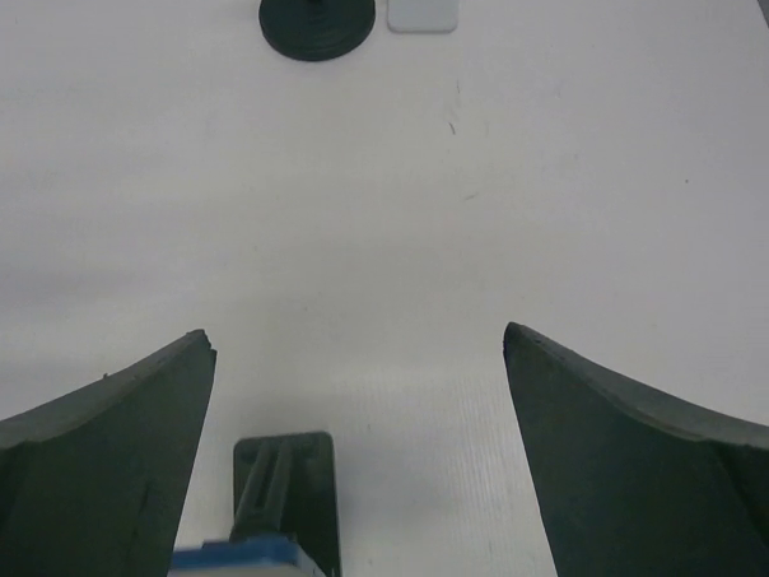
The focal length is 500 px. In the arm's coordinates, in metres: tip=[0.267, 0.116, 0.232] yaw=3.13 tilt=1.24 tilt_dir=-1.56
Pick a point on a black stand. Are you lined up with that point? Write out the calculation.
Black stand: pixel (317, 9)
Spot straight below the gripper: (383, 409)
Gap right in the image ≈ -0.058 m
Gap up in the image ≈ 0.365 m
Image right, in the arm's axes = (cos(yaw), sin(yaw)) = (cos(3.13), sin(3.13)) = (-1.000, 0.012)
Image up, in the arm's axes = (-sin(yaw), cos(yaw)) = (-0.012, -1.000)
Move = gap right * image right + gap up * image up = -0.058 * (-1.000, 0.012) + 0.365 * (-0.012, -1.000) = (0.054, -0.366) m
Goal = tip + move = (0.267, 0.116) + (0.054, -0.366) = (0.321, -0.250) m
Length of the move = sqrt(0.054^2 + (-0.366)^2) = 0.370 m
Lined up (within 0.02 m)? 0.370 >= 0.02, so no
